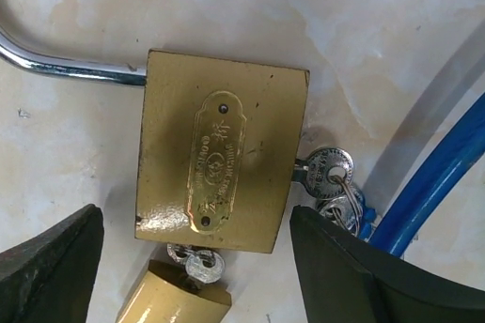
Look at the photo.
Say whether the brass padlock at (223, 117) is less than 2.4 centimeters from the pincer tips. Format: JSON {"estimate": false}
